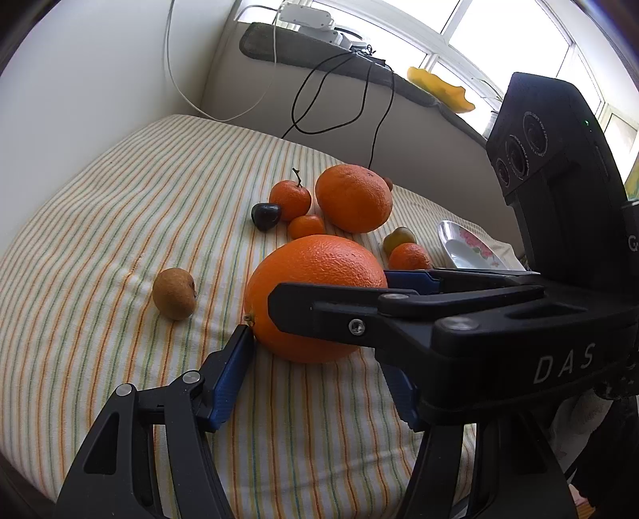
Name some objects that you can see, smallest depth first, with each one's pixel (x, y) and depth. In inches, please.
brown round fruit: [173, 294]; 4.1 in
dark purple fruit: [265, 216]; 7.1 in
green olive fruit: [401, 235]; 8.7 in
yellow object: [453, 96]; 15.0 in

